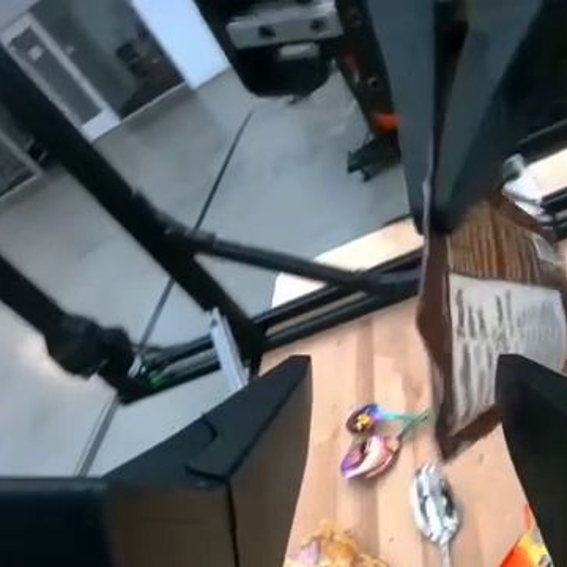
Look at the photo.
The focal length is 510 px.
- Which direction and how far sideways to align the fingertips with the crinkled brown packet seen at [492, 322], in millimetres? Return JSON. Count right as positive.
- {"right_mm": 24}
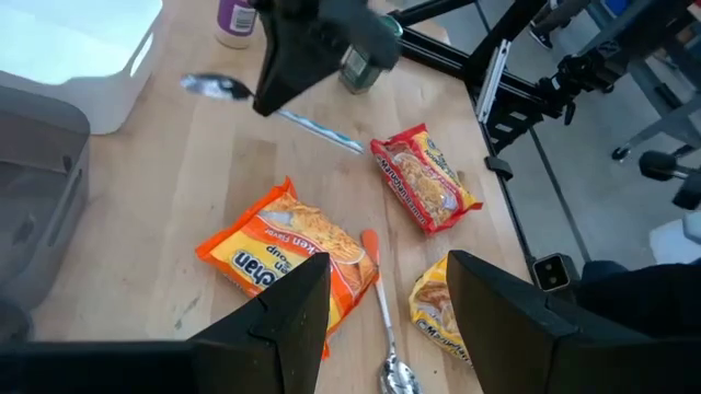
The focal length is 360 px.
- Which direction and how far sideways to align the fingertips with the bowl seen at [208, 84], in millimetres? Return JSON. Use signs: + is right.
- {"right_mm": -119}
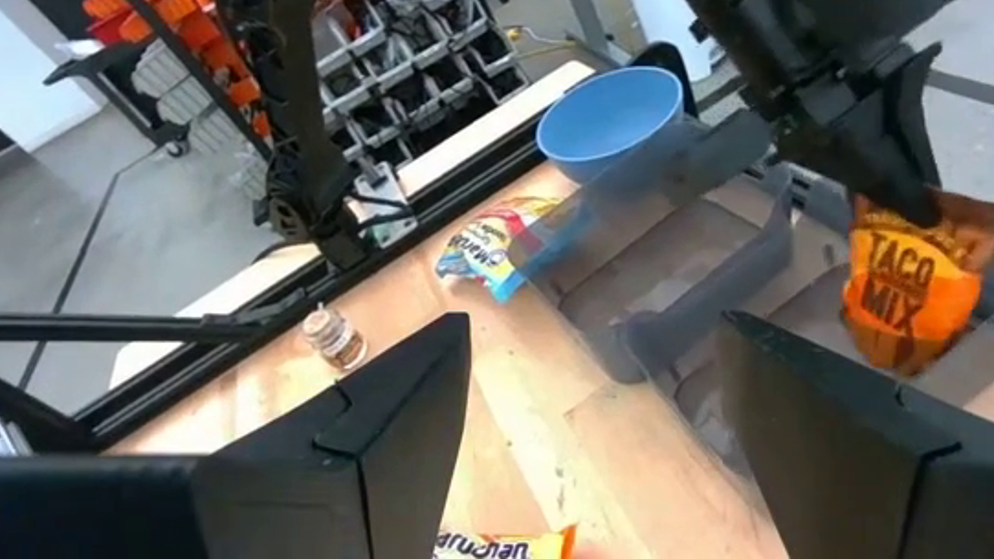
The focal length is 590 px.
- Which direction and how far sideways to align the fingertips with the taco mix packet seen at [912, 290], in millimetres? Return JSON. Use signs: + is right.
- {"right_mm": 181}
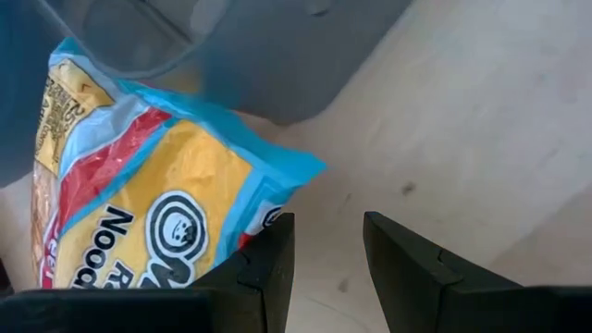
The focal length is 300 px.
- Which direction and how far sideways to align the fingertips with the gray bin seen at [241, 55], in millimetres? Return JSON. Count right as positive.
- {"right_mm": -37}
